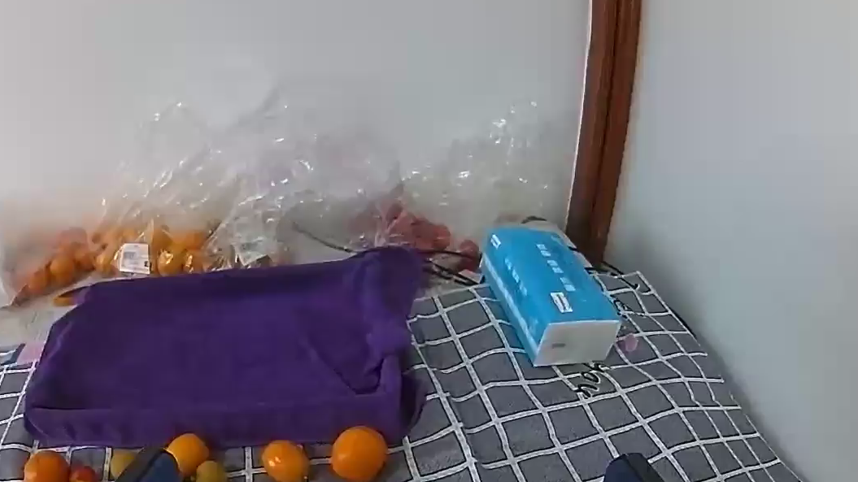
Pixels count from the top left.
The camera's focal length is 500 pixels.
If the length of the blue tissue pack is found by multiplying the length of the purple towel at [270, 353] by some factor, would a factor smaller than 1 be wrong?
no
For someone opposite the camera, to bring the orange at [361, 448] closer to the blue tissue pack, should I say move it to your left or right?
left
Turning the picture a quarter turn counterclockwise, is the blue tissue pack then below or above the orange at [361, 448]?
above
If only a small patch of counter is free, is the orange at [361, 448] the worse one to put there rather than the purple towel at [270, 353]?
no
To put the purple towel at [270, 353] at the image centre by turning the camera, should the camera turn left or right?
left
In a largest-first ranking, would it be wrong to place the orange at [361, 448] ahead of the blue tissue pack?
yes
